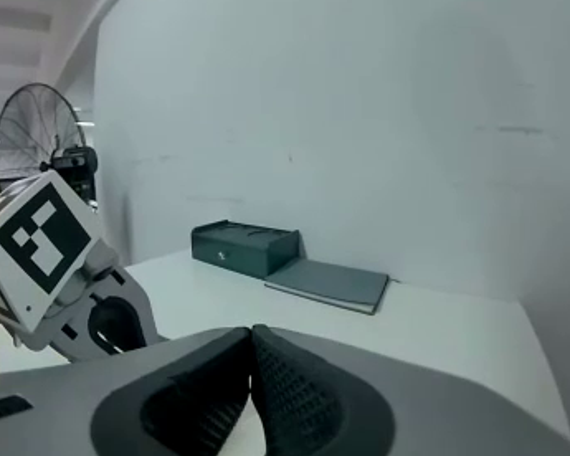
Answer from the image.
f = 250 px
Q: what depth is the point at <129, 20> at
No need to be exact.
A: 94 cm
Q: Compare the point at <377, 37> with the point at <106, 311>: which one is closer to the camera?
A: the point at <106, 311>
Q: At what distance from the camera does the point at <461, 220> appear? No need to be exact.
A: 44 cm
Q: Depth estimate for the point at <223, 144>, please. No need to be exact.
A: 72 cm
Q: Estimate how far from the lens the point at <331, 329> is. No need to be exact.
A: 39 cm
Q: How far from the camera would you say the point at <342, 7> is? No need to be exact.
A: 45 cm
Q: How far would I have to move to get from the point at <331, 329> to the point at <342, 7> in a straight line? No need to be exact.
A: 68 cm
